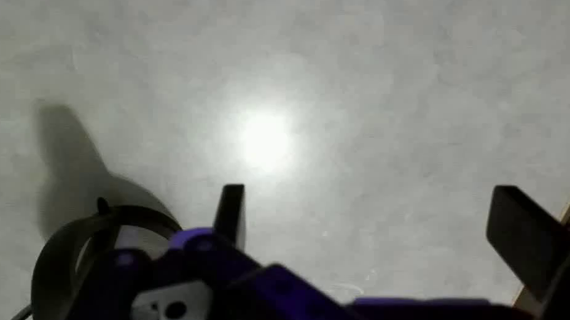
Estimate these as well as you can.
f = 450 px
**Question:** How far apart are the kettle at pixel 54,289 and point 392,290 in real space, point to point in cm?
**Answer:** Roughly 49 cm

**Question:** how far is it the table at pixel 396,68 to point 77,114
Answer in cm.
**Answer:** Roughly 39 cm

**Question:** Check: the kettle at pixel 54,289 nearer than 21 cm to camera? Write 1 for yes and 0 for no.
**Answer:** 0

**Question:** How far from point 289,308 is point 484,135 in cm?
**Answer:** Roughly 58 cm

